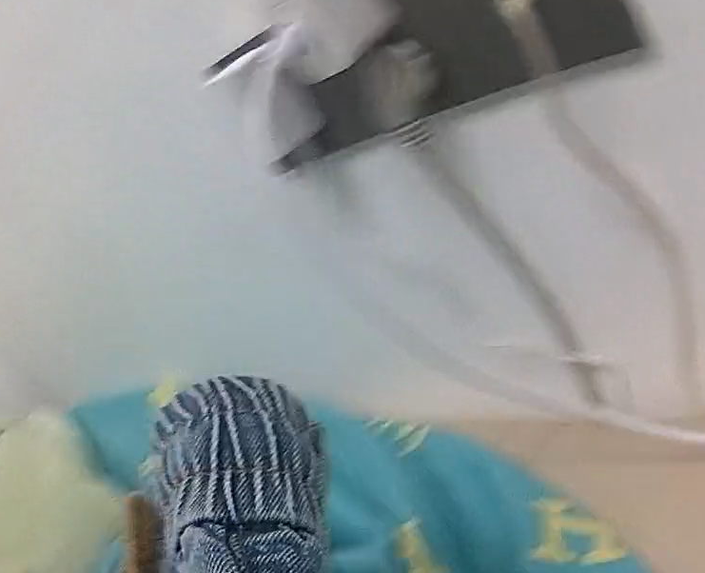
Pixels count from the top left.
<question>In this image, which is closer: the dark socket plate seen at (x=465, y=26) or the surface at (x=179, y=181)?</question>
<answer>That's the dark socket plate seen at (x=465, y=26).</answer>
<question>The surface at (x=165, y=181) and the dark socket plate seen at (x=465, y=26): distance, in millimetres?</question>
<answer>I'd say 286 mm.</answer>
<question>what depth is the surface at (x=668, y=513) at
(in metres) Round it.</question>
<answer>Close to 0.30 m.</answer>
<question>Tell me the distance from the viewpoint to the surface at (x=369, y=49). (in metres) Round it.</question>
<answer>Depth: 0.33 m.</answer>
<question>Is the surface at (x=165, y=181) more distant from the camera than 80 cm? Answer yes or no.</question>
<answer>No.</answer>
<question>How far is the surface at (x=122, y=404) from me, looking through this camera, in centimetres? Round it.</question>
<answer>Around 80 cm.</answer>
